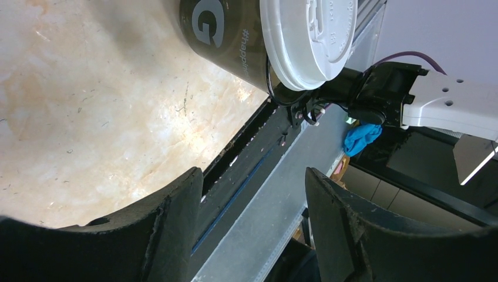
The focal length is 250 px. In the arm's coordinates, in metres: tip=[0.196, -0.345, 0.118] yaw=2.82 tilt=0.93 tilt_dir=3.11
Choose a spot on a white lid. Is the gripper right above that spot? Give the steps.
White lid: pixel (308, 26)
Going straight down, the gripper lands at: (148, 117)
Error right in the picture ~ 0.031 m
Error up in the picture ~ 0.077 m
Picture right, in the arm's axes = (cos(yaw), sin(yaw)) = (cos(2.82), sin(2.82)) = (-0.949, 0.316)
Picture up, in the arm's axes = (-sin(yaw), cos(yaw)) = (-0.316, -0.949)
Move = error right * picture right + error up * picture up = 0.031 * (-0.949, 0.316) + 0.077 * (-0.316, -0.949) = (-0.054, -0.063) m
New position = tip + move = (0.196, -0.345) + (-0.054, -0.063) = (0.142, -0.408) m
Length of the move = sqrt((-0.054)**2 + (-0.063)**2) = 0.083 m
Lined up (within 0.02 m)? 0.083 >= 0.02, so no
